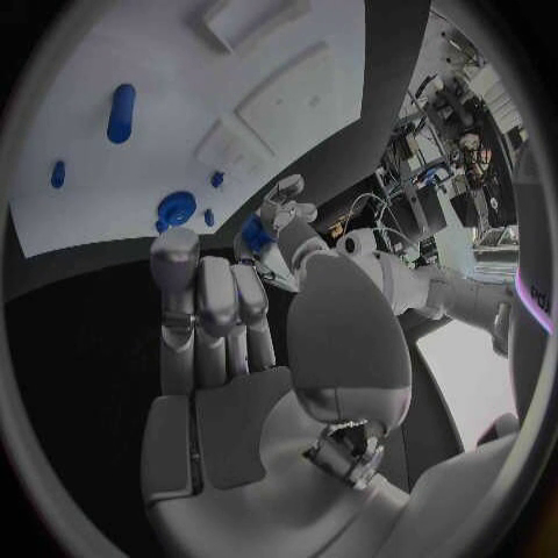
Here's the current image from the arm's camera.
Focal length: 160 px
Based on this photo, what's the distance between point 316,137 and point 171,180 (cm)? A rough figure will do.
about 24 cm
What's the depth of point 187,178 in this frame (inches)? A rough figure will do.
about 7 in
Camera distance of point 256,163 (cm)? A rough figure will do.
about 23 cm
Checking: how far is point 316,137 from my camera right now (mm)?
about 227 mm
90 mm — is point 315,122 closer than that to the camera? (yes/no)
no
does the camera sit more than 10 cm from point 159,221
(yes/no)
yes
